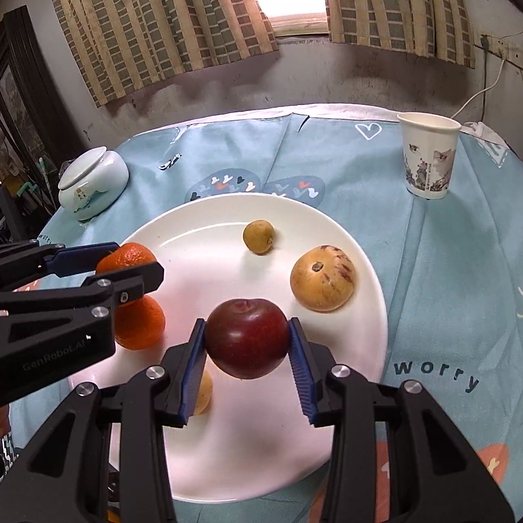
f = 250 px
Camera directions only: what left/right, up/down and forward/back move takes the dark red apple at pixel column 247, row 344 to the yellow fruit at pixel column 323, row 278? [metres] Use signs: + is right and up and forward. (0.048, 0.023, 0.056)
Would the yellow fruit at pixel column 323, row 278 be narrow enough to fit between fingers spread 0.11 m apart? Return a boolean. true
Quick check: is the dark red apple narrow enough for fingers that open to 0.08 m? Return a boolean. true
